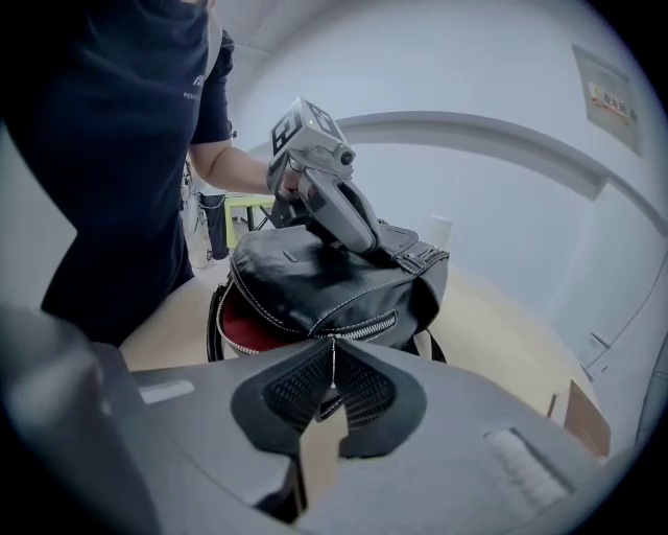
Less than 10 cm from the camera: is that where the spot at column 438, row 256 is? no
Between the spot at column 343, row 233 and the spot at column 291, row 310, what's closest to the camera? The spot at column 291, row 310.
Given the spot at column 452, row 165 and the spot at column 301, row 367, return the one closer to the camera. It looks like the spot at column 301, row 367 is nearer.
